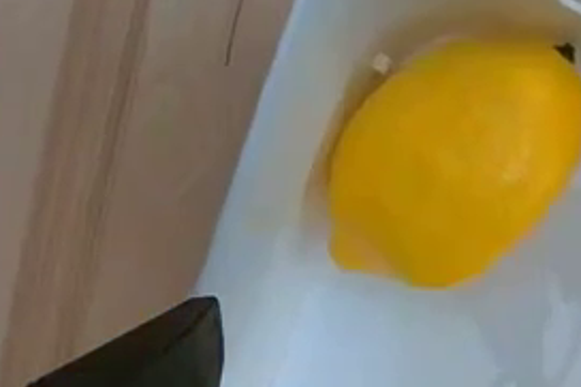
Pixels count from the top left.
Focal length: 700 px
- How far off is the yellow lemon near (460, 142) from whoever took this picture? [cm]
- 14.3 cm
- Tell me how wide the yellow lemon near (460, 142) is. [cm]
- 4.5 cm
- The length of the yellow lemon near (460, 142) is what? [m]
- 0.068 m
